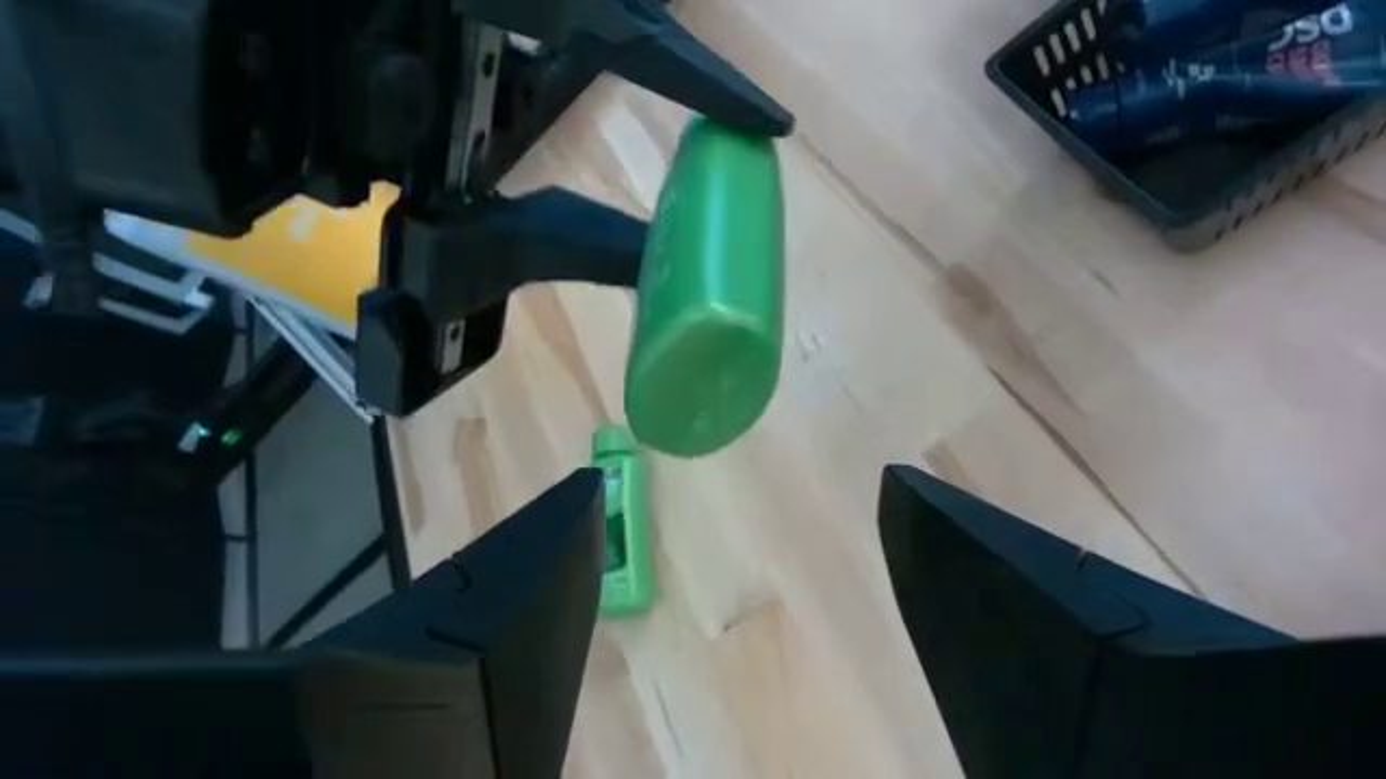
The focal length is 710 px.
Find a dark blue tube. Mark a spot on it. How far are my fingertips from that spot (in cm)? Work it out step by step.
Where the fingertips would meet: at (758, 507), depth ≈ 10.9 cm
Dark blue tube: at (1287, 76), depth ≈ 24.4 cm
Ahead = object depth − fingertip depth = 24.4 − 10.9 = 13.5 cm
Right of the fingertips ≈ 19.8 cm
Down from the fingertips ≈ -12.7 cm
Straight-line distance = √(ahead² + right² + down²) = √(13.5² + 19.8² + (-12.7)²) = 27.1 cm
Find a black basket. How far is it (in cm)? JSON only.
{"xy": [1181, 187], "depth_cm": 27.4}
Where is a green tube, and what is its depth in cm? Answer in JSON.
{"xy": [709, 310], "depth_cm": 12.0}
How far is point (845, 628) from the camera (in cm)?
29.4
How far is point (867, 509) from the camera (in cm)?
30.6
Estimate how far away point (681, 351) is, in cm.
12.3
